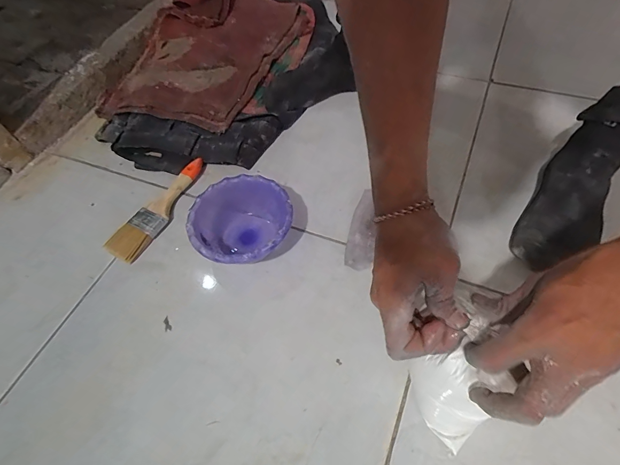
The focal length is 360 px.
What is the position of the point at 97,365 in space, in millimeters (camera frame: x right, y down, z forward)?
(-240, 150, 407)

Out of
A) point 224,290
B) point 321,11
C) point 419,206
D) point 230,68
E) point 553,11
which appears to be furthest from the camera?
point 553,11

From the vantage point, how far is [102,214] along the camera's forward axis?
54.2 cm

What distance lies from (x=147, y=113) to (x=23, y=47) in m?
0.617

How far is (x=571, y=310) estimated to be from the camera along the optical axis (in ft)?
0.688

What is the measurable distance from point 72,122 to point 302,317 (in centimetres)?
57.0

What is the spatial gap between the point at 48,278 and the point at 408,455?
0.483m

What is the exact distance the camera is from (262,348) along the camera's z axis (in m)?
0.408

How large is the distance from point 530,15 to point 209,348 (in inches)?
60.97

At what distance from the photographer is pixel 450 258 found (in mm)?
255

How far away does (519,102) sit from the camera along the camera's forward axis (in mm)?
592

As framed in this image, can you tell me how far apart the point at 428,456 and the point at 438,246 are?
0.216m

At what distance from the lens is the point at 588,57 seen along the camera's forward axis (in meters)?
1.237

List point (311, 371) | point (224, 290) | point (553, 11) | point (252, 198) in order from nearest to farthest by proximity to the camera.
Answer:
1. point (311, 371)
2. point (224, 290)
3. point (252, 198)
4. point (553, 11)

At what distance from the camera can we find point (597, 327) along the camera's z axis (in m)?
0.207

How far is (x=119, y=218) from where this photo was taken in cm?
53.1

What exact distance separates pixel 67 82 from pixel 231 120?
0.327m

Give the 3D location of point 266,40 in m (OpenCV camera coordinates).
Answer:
(-0.086, -0.383, 0.722)

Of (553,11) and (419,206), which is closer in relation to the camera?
(419,206)

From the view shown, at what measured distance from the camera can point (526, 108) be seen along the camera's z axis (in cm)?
58.5

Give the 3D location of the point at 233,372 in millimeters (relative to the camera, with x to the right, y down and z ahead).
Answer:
(-84, 154, 395)

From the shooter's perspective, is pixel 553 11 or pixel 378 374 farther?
pixel 553 11

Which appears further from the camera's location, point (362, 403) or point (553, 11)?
point (553, 11)
